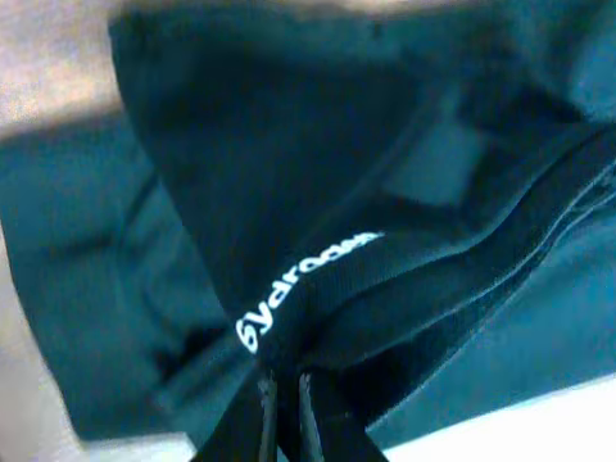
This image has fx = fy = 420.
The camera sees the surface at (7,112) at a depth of 20.9 cm.
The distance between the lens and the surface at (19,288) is 22.5 cm.
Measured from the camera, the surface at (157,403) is 24.3 cm away.
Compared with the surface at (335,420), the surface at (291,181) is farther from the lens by 14.6 cm.
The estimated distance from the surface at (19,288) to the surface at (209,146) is 13.5 cm.
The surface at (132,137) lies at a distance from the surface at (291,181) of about 8.8 cm.
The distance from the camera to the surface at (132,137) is 21.7 cm.
